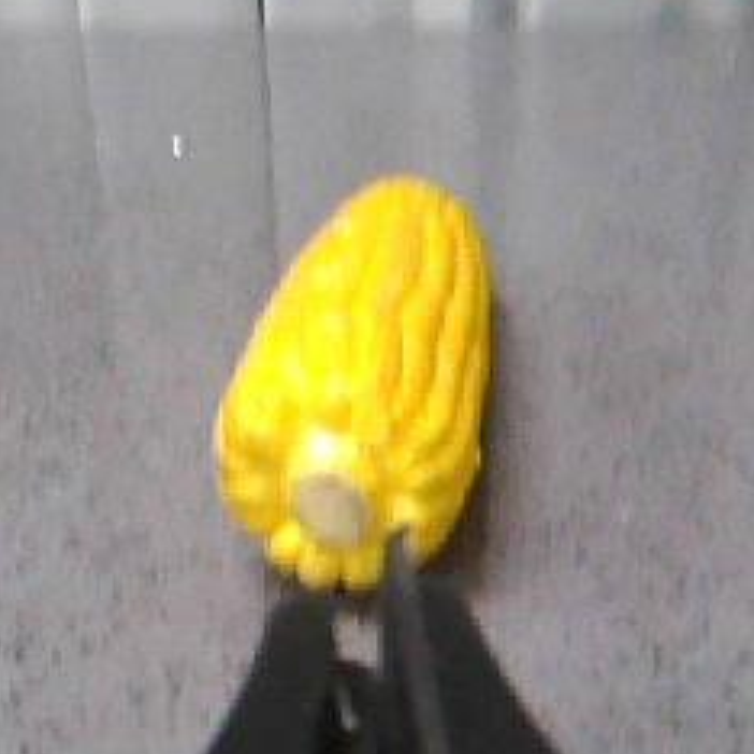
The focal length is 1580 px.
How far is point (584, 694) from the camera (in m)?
0.275
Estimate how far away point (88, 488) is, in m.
0.347
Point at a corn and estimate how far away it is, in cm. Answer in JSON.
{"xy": [346, 426], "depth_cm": 28.7}
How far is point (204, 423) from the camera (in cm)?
37.6
